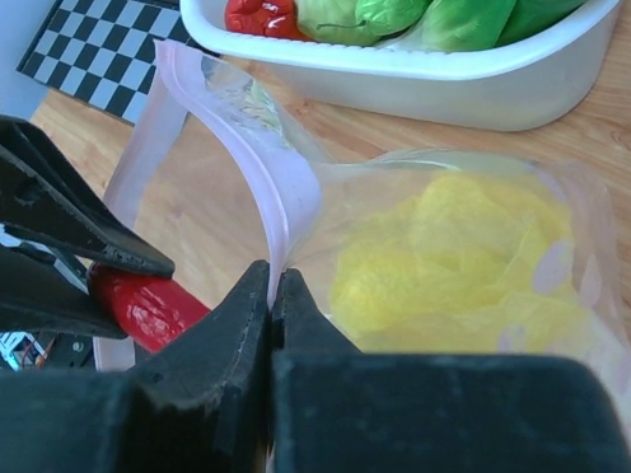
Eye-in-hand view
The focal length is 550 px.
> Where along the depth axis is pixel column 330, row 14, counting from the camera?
~42.9 cm
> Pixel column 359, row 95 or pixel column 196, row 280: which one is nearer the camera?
Pixel column 359, row 95
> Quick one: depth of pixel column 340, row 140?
~51.7 cm
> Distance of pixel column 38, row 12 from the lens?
~74.7 cm
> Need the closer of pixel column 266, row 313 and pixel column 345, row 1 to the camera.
Pixel column 266, row 313
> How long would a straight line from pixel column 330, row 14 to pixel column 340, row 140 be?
~12.4 cm
